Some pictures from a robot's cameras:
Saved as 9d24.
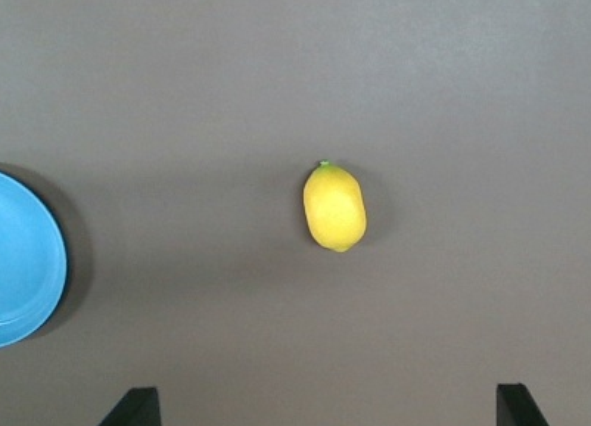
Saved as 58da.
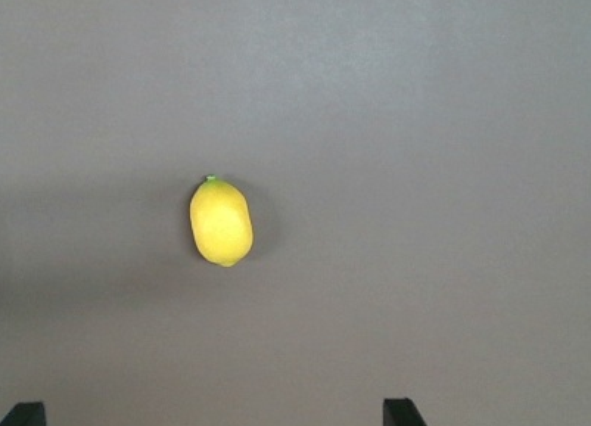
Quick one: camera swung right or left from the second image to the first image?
left

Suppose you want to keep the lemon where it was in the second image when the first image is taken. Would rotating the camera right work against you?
no

